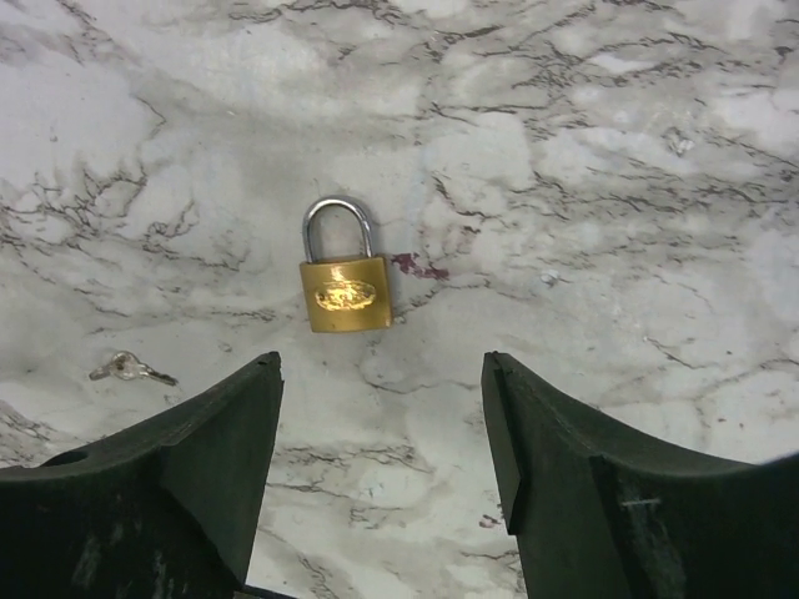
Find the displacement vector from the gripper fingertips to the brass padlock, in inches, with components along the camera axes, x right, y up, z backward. [-0.7, 0.9, -2.3]
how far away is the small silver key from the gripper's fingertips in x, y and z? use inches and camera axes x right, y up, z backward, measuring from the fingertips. [-5.3, -0.5, -3.9]
